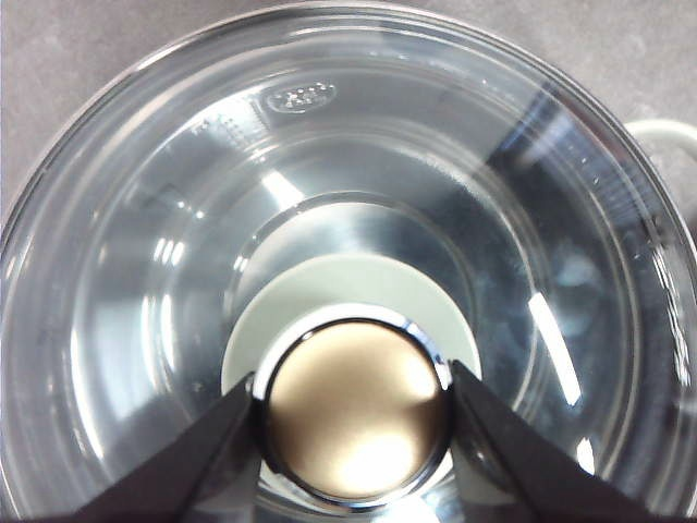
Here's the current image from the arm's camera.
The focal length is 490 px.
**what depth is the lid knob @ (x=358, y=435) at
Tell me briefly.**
It's 10.3cm away.

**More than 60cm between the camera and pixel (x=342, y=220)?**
No

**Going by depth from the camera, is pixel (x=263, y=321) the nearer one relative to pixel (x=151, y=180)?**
Yes

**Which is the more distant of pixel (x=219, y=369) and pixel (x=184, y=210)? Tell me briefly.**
The farther one is pixel (x=219, y=369).

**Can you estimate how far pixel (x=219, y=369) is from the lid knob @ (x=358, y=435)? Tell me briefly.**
Roughly 17.5cm.

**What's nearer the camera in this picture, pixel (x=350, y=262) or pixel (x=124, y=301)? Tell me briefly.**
Going with pixel (x=350, y=262).

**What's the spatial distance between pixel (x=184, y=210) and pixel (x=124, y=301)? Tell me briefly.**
approx 4.6cm

